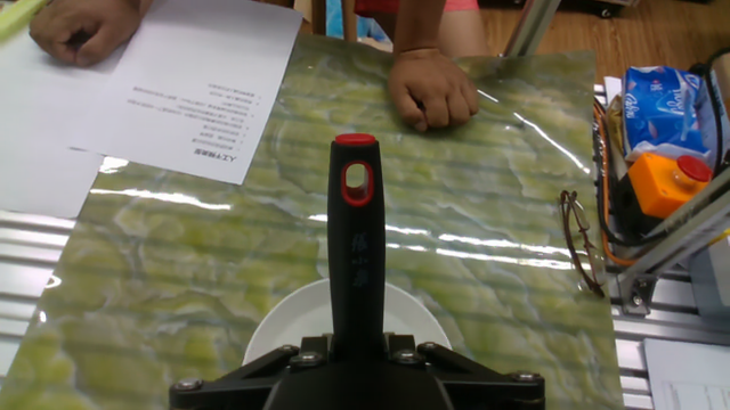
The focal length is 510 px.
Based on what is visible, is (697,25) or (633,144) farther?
(697,25)

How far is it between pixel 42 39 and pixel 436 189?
1.739ft

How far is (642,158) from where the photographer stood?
0.611 meters

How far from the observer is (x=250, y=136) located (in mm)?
651

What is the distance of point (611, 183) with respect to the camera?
66.3 cm

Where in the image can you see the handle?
[356,246]

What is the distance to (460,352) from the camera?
21.26 inches

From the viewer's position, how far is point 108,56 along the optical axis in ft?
2.264

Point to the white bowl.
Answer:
(274, 330)

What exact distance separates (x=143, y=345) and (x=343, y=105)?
37.7 cm

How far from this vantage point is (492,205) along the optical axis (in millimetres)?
635

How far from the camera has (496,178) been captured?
657 millimetres

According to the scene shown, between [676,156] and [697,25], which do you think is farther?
[697,25]

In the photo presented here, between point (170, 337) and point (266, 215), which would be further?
point (266, 215)

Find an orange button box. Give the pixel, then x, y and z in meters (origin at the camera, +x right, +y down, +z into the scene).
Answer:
(668, 181), at (0.339, -0.021, 0.584)

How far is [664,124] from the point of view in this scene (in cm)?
62.0

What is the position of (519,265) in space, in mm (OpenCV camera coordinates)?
(175, 76, 598)

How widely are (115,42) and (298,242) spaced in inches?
14.67

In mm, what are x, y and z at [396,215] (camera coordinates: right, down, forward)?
(33, 18, 615)

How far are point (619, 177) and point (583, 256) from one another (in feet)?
0.402
